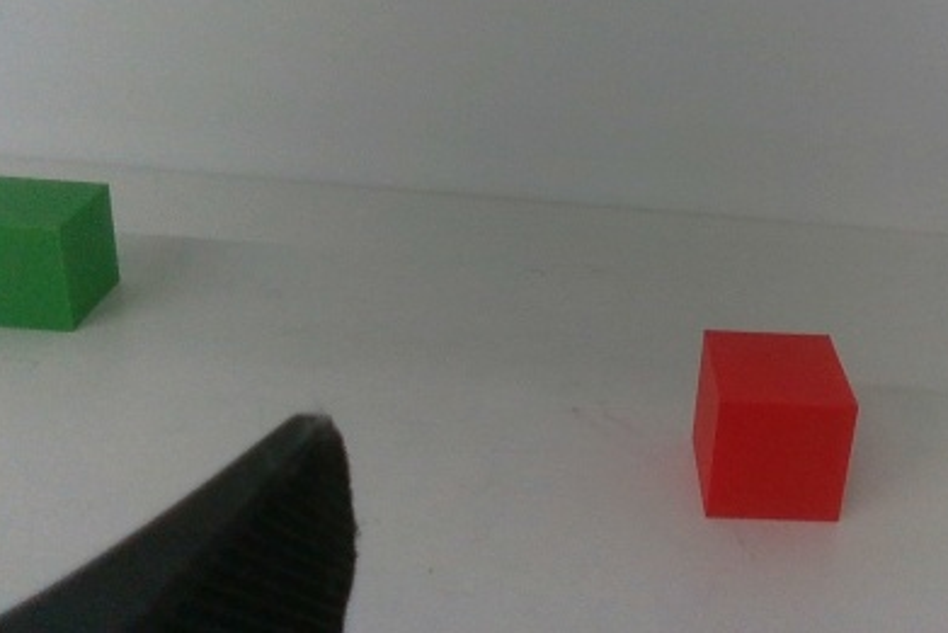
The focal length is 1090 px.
> Report fingertip-to-green cube range.
A) 2687 millimeters
B) 435 millimeters
C) 1464 millimeters
D) 798 millimeters
B)
